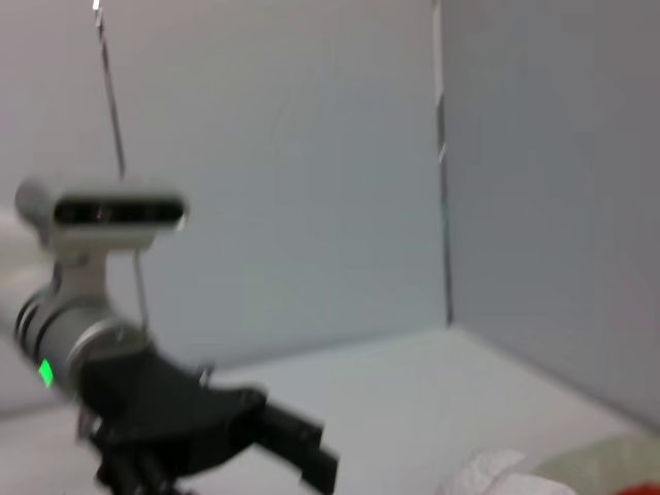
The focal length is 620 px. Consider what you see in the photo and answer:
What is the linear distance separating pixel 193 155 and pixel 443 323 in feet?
1.343

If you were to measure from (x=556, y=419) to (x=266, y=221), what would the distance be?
0.405 meters

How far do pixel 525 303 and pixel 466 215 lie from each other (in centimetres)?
14.9

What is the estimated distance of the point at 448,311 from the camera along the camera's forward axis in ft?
2.884

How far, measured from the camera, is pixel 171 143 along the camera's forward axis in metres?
0.739

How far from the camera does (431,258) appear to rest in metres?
0.862

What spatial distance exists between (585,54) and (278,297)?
1.487ft

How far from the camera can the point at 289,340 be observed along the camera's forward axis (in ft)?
2.708

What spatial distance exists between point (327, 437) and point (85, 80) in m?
0.466

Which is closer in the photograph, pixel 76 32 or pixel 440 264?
pixel 76 32

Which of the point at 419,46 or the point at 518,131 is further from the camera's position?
the point at 419,46

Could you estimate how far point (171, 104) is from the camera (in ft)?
2.399

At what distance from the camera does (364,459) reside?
54.9 cm

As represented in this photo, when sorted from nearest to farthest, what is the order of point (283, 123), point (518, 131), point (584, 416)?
1. point (584, 416)
2. point (518, 131)
3. point (283, 123)

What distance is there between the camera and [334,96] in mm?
784

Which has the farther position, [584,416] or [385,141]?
[385,141]

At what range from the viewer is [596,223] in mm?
587

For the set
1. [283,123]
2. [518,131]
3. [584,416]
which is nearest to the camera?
[584,416]

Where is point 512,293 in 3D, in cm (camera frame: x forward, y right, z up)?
(73.4, 20.5, -5.2)

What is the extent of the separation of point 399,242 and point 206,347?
28.8cm

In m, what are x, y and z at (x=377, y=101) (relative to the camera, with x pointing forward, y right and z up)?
(0.802, 0.052, 0.189)

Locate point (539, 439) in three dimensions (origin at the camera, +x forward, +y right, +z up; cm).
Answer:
(55.5, 17.9, -16.8)

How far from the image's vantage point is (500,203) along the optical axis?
0.729 m
